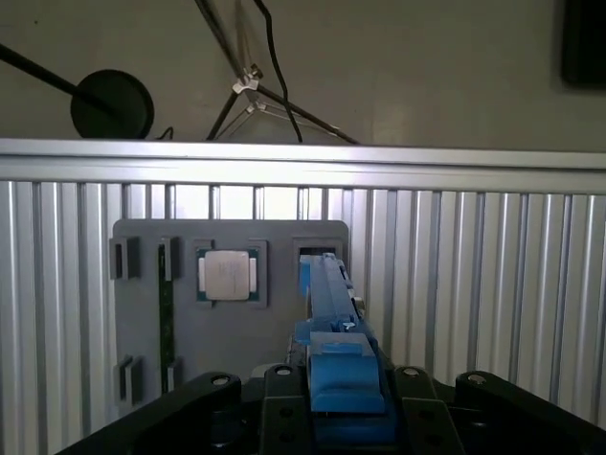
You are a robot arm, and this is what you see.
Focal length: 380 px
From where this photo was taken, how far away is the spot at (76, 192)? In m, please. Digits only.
0.336
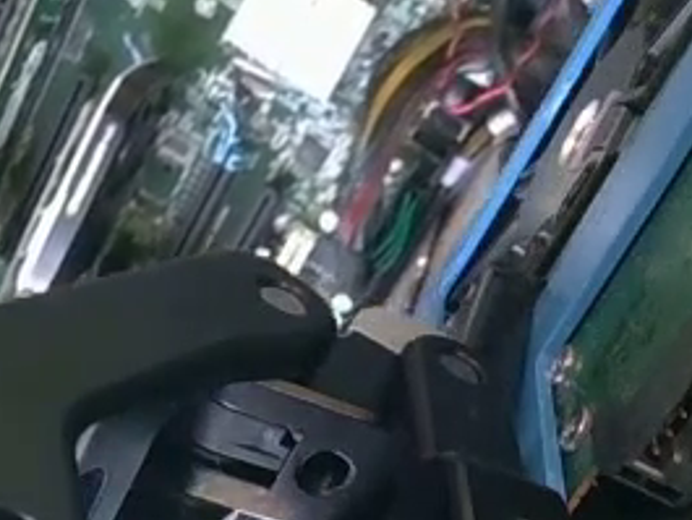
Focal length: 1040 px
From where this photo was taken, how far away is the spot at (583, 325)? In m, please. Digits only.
0.137
